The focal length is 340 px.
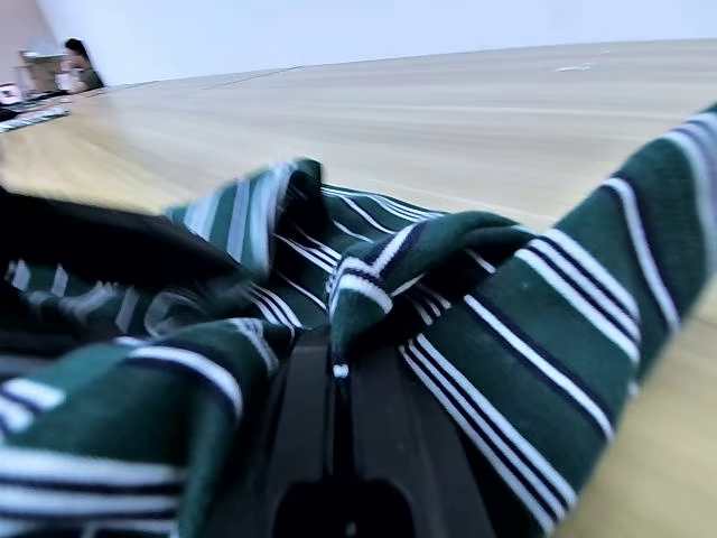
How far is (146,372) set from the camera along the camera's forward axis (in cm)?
6.7

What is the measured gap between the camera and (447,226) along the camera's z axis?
88 mm

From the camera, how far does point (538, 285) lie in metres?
0.080

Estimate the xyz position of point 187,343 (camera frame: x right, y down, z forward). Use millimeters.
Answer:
(-37, 12, 73)

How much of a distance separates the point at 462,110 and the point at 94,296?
12.50 inches

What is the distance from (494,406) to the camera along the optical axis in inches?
2.99

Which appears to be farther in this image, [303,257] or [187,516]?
[303,257]

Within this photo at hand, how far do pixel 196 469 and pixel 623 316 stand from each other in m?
0.099

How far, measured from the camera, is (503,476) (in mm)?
73

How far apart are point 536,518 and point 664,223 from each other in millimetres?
77

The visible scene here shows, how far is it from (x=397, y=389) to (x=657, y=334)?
0.239ft

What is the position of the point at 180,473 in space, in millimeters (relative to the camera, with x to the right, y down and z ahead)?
(-35, 36, 68)

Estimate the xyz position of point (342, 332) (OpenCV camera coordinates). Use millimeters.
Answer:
(-3, 10, 76)

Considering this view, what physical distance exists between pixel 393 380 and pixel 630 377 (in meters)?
0.055

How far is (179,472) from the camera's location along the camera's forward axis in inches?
2.66

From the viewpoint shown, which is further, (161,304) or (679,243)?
(161,304)

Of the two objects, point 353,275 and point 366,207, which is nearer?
point 353,275

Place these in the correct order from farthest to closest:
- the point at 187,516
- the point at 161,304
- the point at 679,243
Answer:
1. the point at 161,304
2. the point at 679,243
3. the point at 187,516

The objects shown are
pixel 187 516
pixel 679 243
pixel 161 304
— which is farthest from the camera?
pixel 161 304

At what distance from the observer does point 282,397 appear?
67 mm

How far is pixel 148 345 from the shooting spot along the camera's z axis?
7.4 cm

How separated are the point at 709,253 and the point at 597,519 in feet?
0.235

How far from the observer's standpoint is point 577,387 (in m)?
0.074
